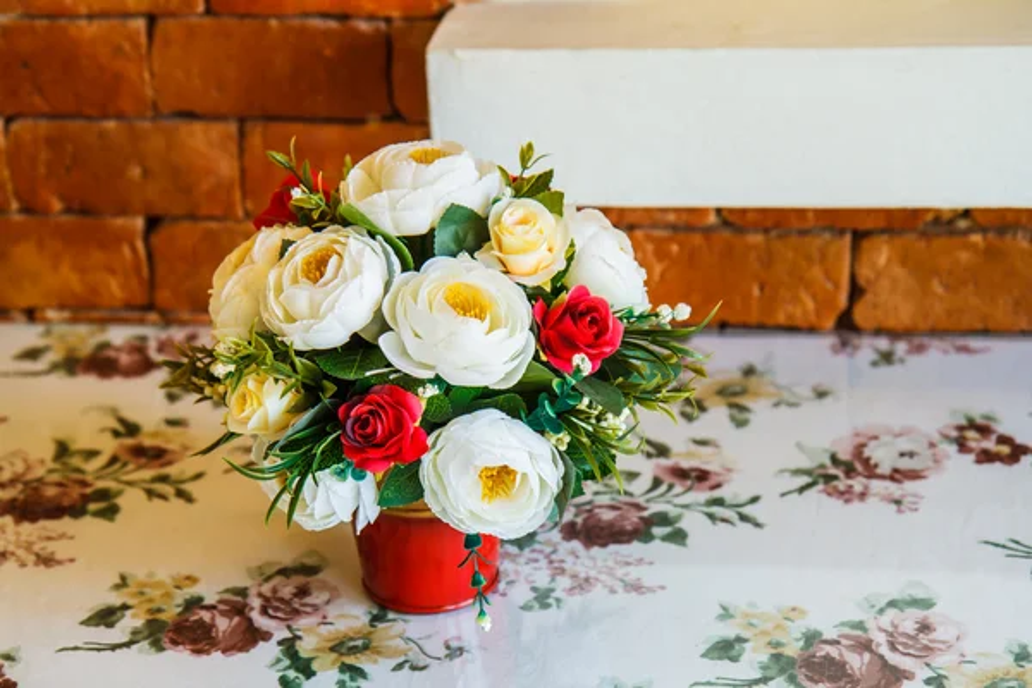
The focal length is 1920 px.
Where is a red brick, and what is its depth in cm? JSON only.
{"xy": [270, 67], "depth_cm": 134.9}
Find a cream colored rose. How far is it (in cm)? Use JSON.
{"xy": [418, 184], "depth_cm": 96.0}
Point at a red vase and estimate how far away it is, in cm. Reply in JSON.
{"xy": [420, 563], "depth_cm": 101.8}
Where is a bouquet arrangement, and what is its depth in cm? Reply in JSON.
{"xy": [434, 343], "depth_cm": 92.4}
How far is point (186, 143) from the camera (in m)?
1.381
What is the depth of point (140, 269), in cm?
142.6
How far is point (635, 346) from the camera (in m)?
0.990
